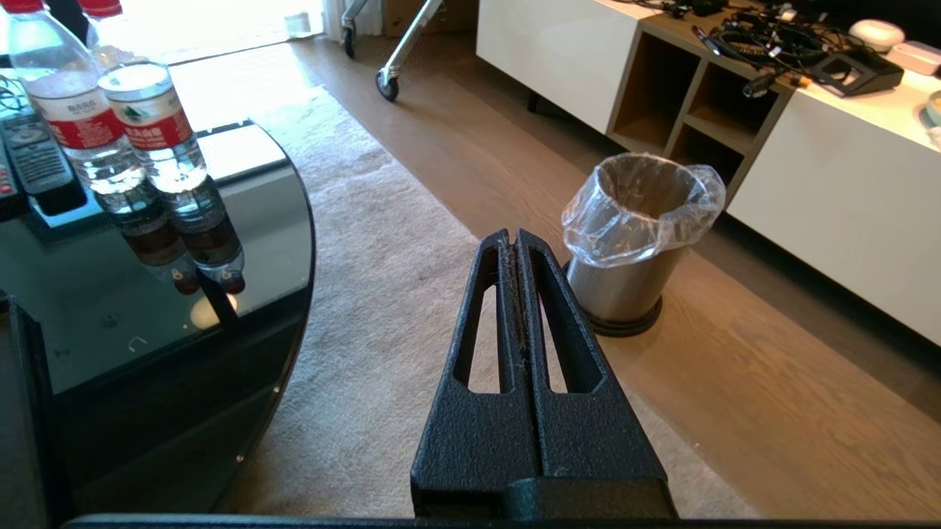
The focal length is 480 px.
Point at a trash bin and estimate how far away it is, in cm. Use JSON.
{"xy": [671, 193], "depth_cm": 90.3}
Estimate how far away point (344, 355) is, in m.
0.933
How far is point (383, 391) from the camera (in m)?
0.886
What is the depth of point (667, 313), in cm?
104.8
